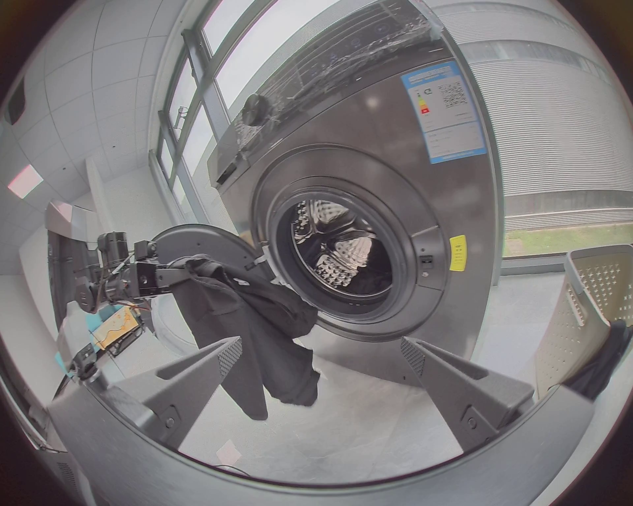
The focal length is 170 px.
How far from the camera would you say the spot at pixel (455, 288) is in inches? Digits only.
=> 8.4
How far from the camera would you say the spot at pixel (393, 344) is in inches? Digits only.
=> 13.7
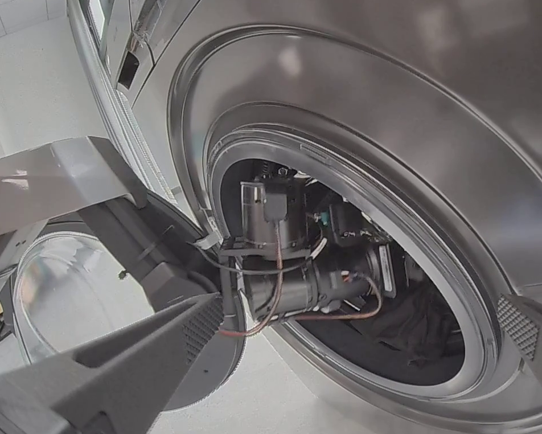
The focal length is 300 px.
How far from the camera would you say the spot at pixel (345, 94) is in inches? Digits only.
=> 4.9
How far from the camera would you say the spot at pixel (325, 158) is in inches? Digits only.
=> 6.3
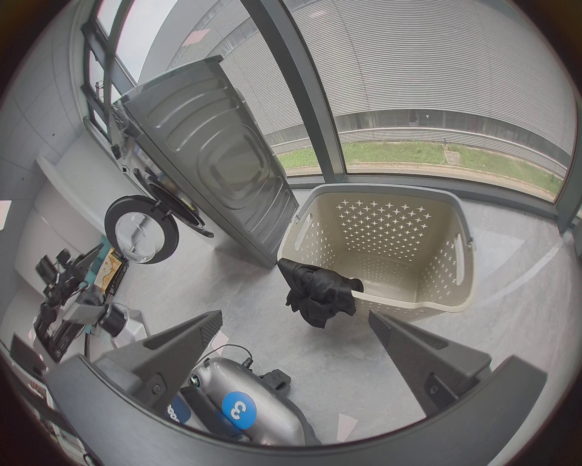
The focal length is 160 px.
How far from the camera would you say the spot at pixel (313, 219) is in inches? Digits only.
=> 17.7
How far from the camera would you say the spot at pixel (160, 135) is in inches? Digits only.
=> 11.2
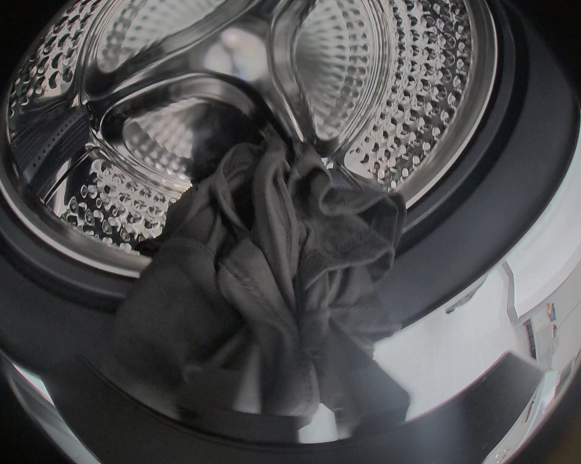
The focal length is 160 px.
How far from the camera would you say the spot at pixel (340, 135) is in inches? Digits only.
=> 10.9
How far from the camera would you say the spot at pixel (206, 164) is in inches? Digits only.
=> 9.8
